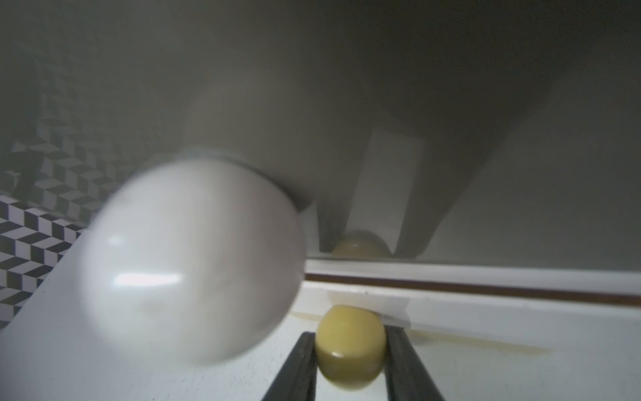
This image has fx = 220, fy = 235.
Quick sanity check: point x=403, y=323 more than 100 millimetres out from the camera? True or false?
False.
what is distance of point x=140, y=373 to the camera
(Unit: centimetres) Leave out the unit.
23.9
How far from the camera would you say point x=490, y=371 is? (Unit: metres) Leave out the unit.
0.150
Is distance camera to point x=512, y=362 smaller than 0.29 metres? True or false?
True.
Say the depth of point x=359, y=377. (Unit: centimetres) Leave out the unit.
7.7
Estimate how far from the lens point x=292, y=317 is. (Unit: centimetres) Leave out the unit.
21.4
